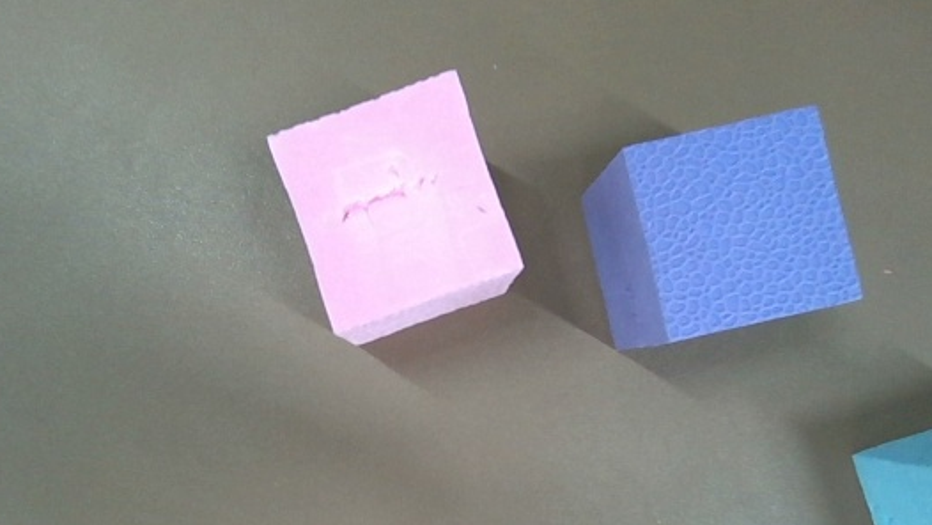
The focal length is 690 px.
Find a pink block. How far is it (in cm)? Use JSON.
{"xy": [404, 227], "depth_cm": 20.1}
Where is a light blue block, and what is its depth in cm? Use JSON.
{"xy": [929, 481], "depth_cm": 22.5}
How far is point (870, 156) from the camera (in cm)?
26.5
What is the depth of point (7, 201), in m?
0.254
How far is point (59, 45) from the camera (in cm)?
25.4
